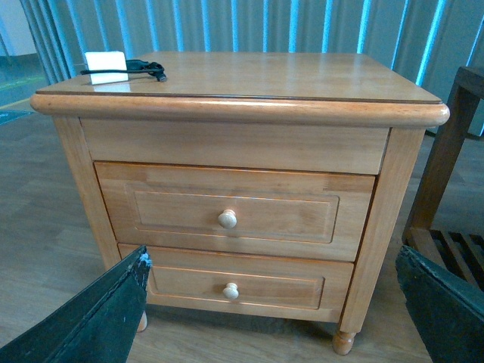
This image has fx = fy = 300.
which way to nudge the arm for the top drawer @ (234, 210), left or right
left
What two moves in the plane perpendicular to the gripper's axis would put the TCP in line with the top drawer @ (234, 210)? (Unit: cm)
2.0 left; 17.2 down
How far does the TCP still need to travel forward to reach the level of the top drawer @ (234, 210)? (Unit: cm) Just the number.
27.1
